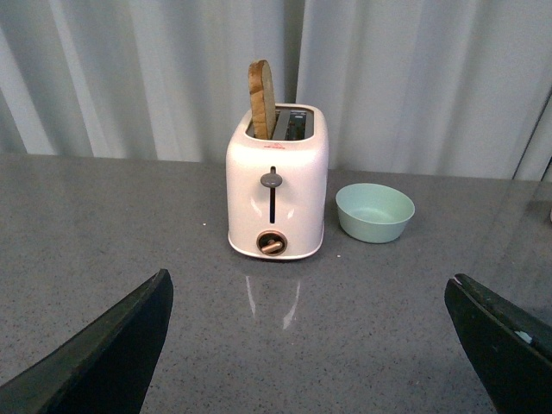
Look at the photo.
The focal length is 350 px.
The camera is separated from point column 380, row 21 by 0.576 meters.
The real-world distance between point column 47, row 228 and point column 57, row 295 is approximately 0.169 meters.
The real-world distance between point column 380, row 21 and point column 124, row 330 is approximately 0.644 meters.
In this photo, of point column 456, row 28 and point column 124, row 330, the more distant one is point column 456, row 28.
The distance between the lens and point column 57, row 295 is 0.417 meters.
The 3D distance between point column 257, row 57 and point column 249, row 153 comes to 0.302 meters.
